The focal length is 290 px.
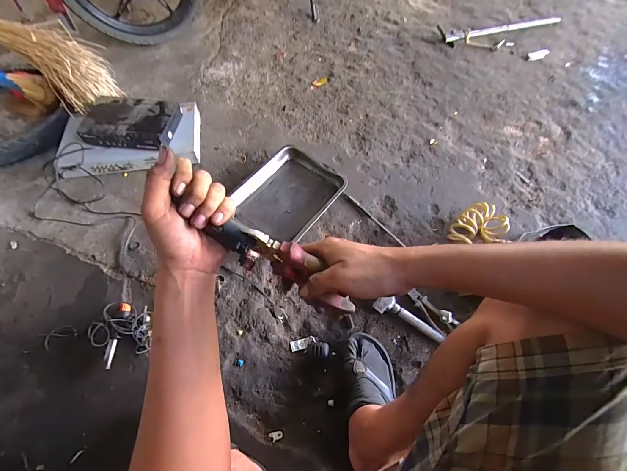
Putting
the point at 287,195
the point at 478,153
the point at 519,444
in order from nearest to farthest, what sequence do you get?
1. the point at 519,444
2. the point at 287,195
3. the point at 478,153

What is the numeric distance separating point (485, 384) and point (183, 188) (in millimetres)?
386

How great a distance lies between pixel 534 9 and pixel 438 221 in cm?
135.3

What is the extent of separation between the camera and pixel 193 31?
4.430 ft

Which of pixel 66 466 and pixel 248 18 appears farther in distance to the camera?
pixel 248 18

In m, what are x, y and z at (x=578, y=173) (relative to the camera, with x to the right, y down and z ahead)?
(0.909, -0.214, 1.006)

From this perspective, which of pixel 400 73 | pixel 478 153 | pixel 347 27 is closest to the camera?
pixel 478 153

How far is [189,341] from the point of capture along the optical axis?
1.046 ft

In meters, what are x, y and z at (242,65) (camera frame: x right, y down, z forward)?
(-0.305, -0.734, 1.264)

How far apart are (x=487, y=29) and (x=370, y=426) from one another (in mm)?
1672

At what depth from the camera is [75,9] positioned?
1.087 m

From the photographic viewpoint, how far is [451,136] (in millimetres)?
1087

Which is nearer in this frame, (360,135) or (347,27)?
(360,135)

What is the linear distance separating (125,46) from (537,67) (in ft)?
6.016

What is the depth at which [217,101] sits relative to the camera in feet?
3.796

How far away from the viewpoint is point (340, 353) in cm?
73.5

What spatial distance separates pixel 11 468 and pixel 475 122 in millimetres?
1624

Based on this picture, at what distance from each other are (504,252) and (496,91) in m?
1.230

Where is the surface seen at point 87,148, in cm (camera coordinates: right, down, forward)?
(-70.5, -27.2, 91.7)

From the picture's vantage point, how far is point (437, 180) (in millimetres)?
989

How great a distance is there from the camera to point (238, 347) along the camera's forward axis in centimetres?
72.5

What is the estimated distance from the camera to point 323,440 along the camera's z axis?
64.8 cm

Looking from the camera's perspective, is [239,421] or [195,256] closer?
[195,256]
